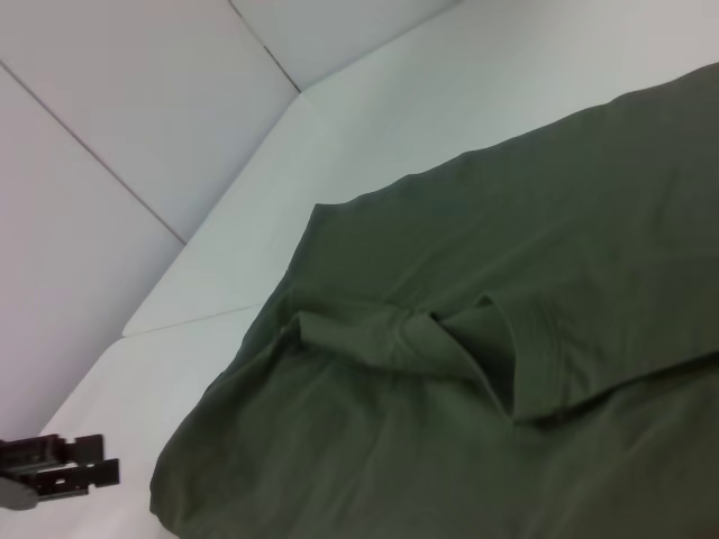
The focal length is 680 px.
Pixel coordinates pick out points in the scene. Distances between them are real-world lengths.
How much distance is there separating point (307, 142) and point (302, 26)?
0.246m

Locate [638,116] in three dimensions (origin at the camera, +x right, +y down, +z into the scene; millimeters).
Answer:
(205, -118, 516)

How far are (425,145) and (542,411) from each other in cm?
44.2

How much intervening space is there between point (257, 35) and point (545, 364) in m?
1.009

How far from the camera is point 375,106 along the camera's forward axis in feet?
3.164

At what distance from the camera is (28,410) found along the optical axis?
0.946 meters

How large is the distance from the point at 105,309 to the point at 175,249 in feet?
0.492

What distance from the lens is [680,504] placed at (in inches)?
11.10

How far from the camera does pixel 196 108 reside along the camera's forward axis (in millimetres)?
1149

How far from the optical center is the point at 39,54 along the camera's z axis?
0.980 metres

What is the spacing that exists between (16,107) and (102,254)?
0.769 feet

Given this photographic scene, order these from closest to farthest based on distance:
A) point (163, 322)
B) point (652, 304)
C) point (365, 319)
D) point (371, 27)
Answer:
1. point (652, 304)
2. point (365, 319)
3. point (163, 322)
4. point (371, 27)

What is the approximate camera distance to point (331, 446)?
456mm

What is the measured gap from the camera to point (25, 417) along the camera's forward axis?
943 mm

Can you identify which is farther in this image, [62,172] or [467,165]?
[62,172]

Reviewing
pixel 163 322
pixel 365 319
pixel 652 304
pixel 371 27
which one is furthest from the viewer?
pixel 371 27

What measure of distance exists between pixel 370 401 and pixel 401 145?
0.408m

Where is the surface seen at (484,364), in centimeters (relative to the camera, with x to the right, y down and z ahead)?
(7.4, 5.7, 42.2)

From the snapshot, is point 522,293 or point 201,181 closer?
point 522,293

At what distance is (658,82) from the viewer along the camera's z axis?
1.763 ft

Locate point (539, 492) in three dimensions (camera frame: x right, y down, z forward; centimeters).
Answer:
(8.3, 10.5, 32.8)

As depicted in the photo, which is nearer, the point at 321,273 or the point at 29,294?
the point at 321,273

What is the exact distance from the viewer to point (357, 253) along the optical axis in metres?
0.639
